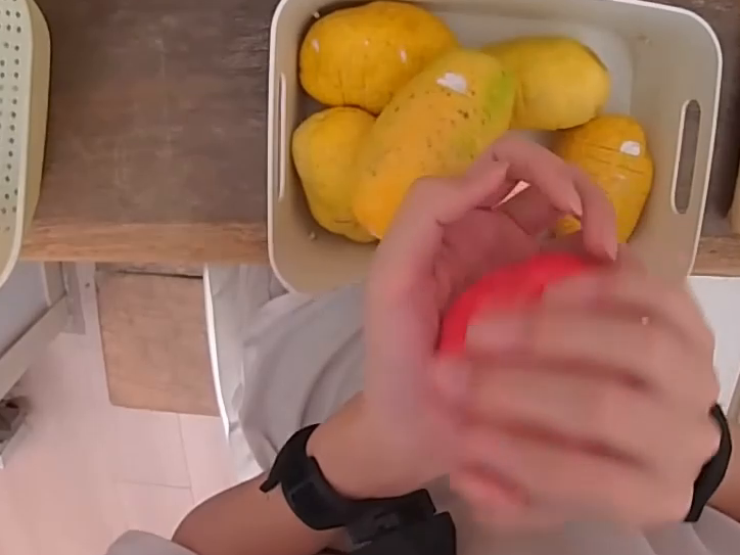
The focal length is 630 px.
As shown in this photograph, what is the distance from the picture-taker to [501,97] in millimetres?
298

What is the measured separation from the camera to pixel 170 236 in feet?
1.38

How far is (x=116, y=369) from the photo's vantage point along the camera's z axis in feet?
3.92

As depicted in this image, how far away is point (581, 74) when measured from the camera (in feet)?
1.06

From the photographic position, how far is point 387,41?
0.32 m

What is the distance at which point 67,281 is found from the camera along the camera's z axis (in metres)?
1.27

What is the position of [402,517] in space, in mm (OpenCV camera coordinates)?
(13, 111, 277)

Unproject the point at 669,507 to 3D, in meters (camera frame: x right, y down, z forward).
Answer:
(0.099, 0.079, 0.185)

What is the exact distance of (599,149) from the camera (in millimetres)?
351

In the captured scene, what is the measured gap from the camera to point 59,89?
1.233 feet

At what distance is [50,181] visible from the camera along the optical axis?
398 millimetres

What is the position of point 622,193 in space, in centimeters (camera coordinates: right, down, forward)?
(15.3, -5.1, 35.9)
